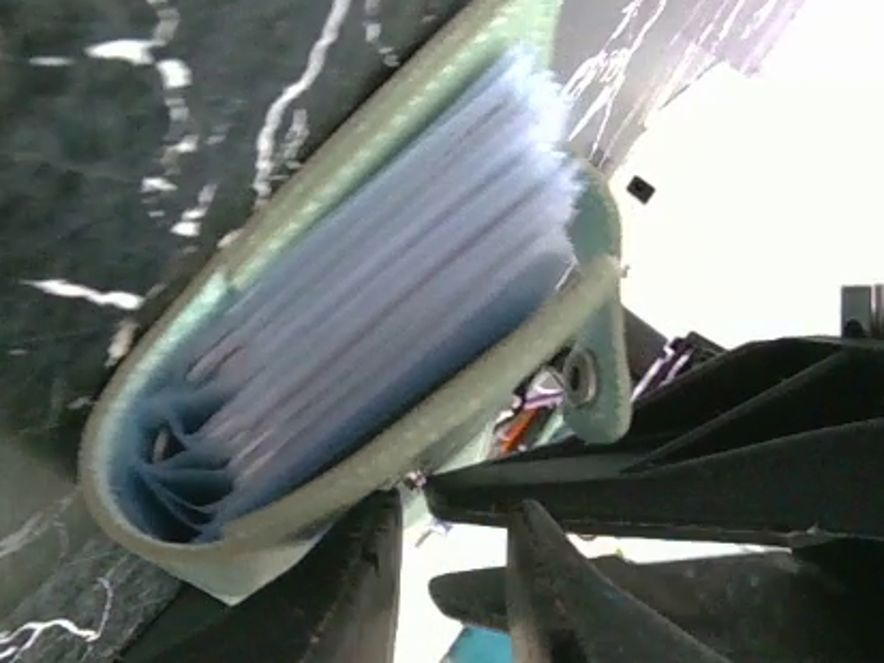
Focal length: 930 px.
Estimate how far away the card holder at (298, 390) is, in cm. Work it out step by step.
Real size ≈ 7.0 cm
Opposite edges: (178, 574), (593, 170)
Size in pixels = √((593 − 178)² + (574 − 170)²) = 579 px
Distance from the camera = focal length × real size / size in pixels = 930 × 7.0 / 579 = 11.2 cm
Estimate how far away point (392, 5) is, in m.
0.097
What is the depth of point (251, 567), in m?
0.113
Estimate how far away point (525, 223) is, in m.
0.110
